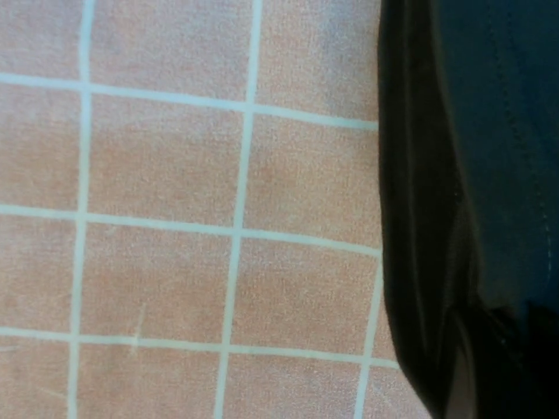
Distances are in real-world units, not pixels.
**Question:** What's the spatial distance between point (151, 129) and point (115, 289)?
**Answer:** Around 52 mm

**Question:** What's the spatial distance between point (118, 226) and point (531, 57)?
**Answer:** Around 131 mm

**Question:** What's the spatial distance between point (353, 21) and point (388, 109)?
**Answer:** Around 29 mm

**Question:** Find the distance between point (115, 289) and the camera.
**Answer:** Around 168 mm

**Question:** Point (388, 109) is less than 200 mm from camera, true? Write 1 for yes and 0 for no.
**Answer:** 1

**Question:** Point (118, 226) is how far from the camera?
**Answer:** Around 165 mm

